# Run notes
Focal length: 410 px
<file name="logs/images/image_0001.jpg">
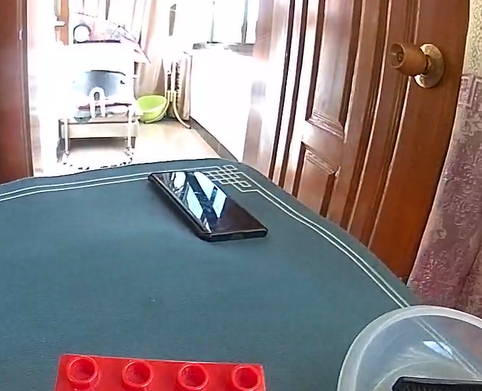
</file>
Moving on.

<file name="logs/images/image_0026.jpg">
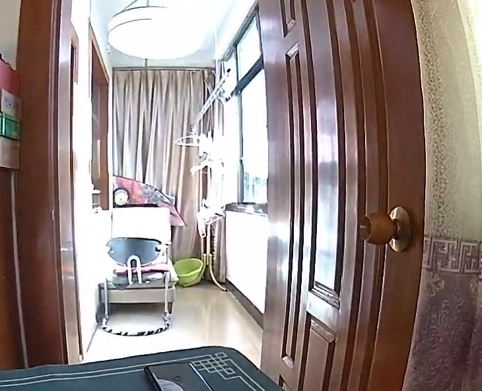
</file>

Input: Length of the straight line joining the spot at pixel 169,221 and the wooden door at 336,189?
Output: That's roughly 3964 mm.
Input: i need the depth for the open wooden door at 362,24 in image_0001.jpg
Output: Depth: 749 mm.
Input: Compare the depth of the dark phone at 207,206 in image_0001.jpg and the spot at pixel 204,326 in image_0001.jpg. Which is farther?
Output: It's the dark phone at 207,206 in image_0001.jpg.
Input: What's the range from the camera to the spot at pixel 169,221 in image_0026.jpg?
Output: It's roughly 4716 mm from the lens.
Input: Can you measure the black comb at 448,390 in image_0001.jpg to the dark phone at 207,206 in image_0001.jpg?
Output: roughly 303 mm
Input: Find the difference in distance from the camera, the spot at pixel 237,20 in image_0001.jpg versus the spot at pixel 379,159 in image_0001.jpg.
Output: by 2578 mm
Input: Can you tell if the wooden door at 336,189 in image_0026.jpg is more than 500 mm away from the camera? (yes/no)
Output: yes
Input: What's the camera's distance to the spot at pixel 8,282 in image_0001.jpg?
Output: About 279 mm from the camera.
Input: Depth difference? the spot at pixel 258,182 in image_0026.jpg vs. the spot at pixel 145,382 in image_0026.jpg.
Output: My estimate is 3316 mm.
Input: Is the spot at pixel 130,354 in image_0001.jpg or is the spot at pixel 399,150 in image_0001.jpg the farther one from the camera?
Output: Probably the spot at pixel 399,150 in image_0001.jpg.
